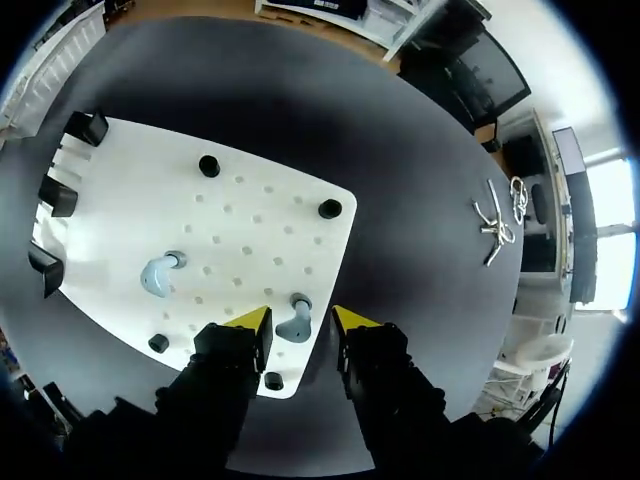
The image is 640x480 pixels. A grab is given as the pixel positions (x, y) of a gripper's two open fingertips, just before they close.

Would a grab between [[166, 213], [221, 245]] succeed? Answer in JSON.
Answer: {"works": false, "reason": "misses"}

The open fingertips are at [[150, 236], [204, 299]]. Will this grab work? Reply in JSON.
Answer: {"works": true}

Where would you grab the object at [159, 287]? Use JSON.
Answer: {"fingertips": [[143, 263], [195, 276]]}

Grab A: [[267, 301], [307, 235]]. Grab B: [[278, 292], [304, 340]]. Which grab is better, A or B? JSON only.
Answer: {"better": "B", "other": "finger_hits_object"}

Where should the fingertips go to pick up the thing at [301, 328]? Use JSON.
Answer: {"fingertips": [[256, 335], [326, 296]]}

